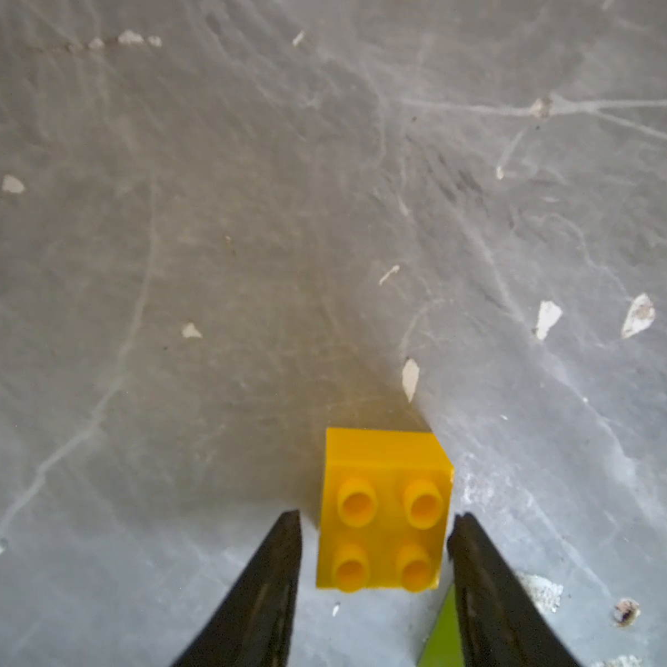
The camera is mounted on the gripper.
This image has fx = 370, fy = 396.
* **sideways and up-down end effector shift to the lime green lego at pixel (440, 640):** 0.8 inches to the right, then 1.8 inches down.
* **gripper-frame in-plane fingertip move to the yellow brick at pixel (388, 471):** 0.2 inches to the right, then 0.8 inches up.
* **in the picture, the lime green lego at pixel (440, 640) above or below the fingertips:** Below.
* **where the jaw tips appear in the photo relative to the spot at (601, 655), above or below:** Above.
